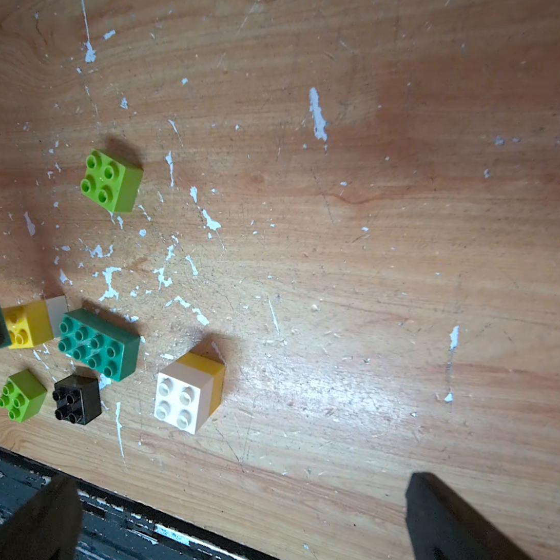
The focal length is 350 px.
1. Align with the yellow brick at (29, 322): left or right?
The yellow brick at (29, 322)? left.
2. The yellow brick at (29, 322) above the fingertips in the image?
Yes.
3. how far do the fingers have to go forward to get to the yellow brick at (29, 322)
Around 169 mm forward.
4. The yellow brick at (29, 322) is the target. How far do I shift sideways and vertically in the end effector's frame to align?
It's 169 mm left and 50 mm down.
